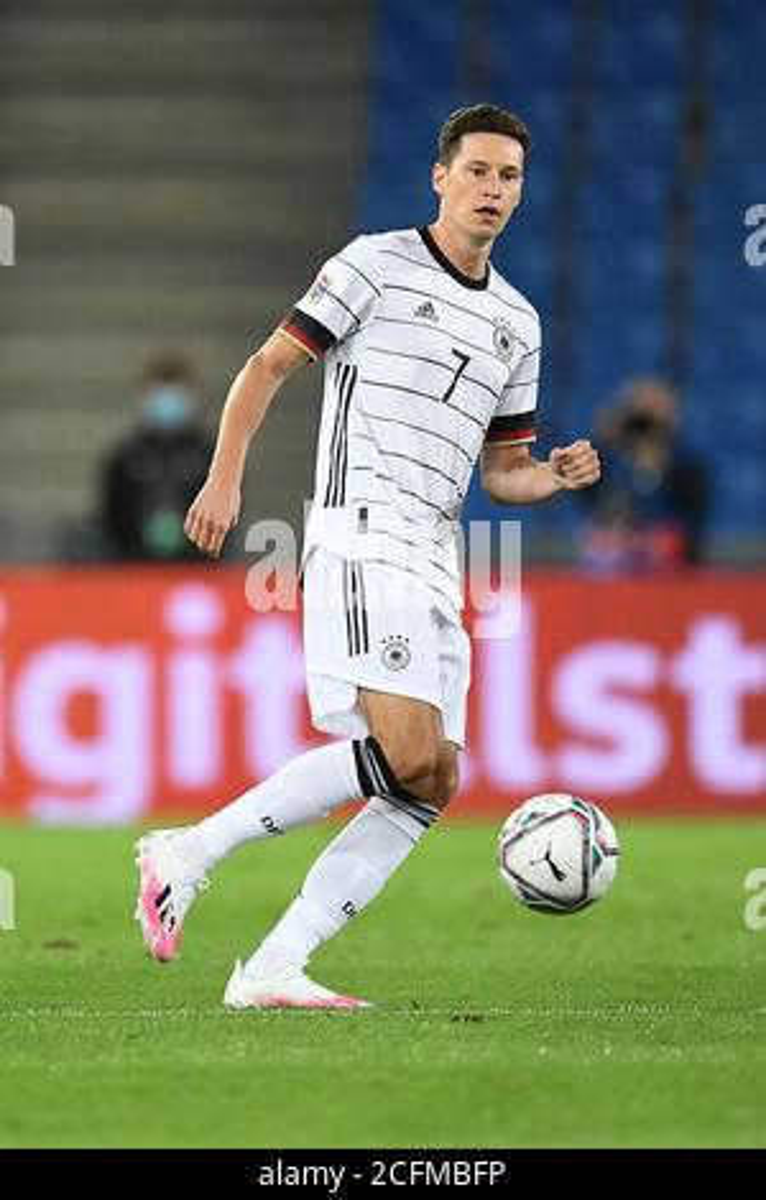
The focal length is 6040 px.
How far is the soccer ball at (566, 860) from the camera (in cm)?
1490.6
